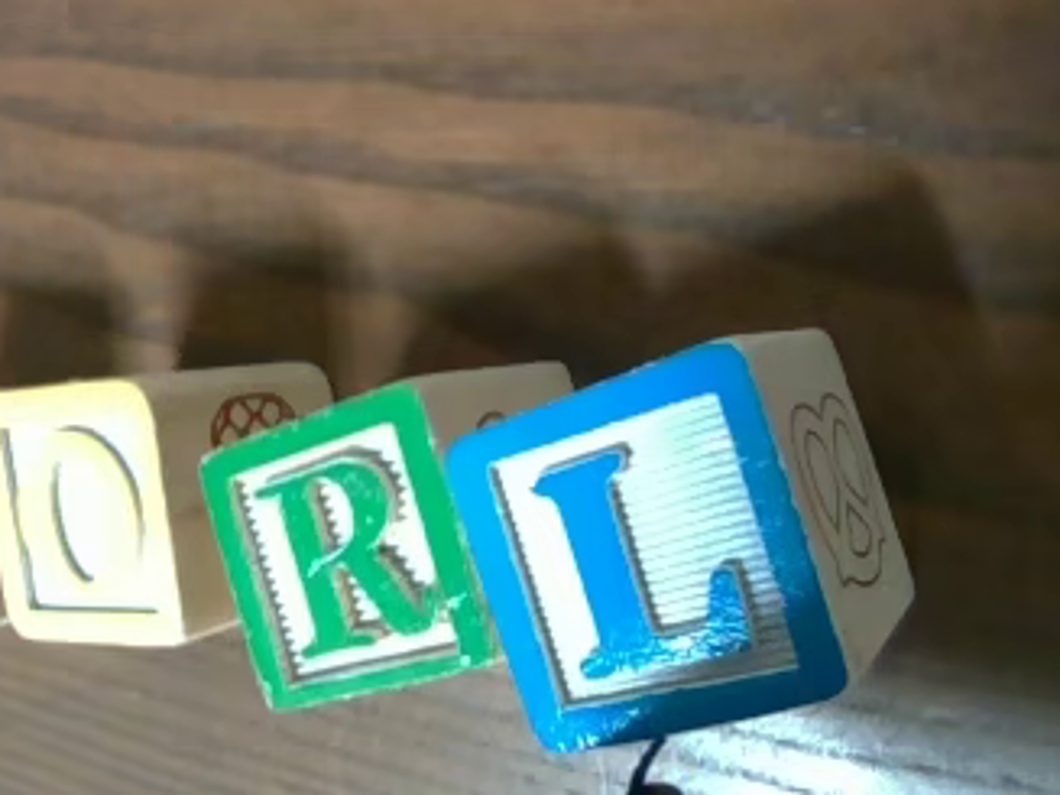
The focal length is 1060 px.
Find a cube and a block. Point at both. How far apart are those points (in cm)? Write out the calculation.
Cube: pixel (92, 446), depth ≈ 11.6 cm
Block: pixel (692, 566), depth ≈ 8.5 cm
Offset in the image plane ≈ 6.4 cm
Depth offset = 11.6 - 8.5 = 3.1 cm
Straight-line distance = √(offset in the image plane² + depth offset²) = √(6.4² + 3.1²) = 7.1 cm
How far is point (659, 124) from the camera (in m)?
0.11
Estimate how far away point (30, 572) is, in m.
0.12
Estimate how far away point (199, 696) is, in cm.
15.8
